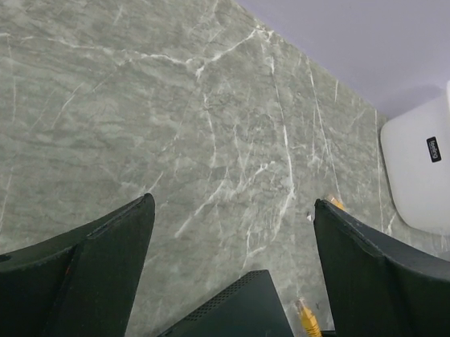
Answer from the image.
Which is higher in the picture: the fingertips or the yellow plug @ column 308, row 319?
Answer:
The fingertips are higher in the picture.
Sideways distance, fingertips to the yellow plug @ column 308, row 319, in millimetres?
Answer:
67 mm to the right, more or less.
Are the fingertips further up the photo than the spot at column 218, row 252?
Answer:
Yes.
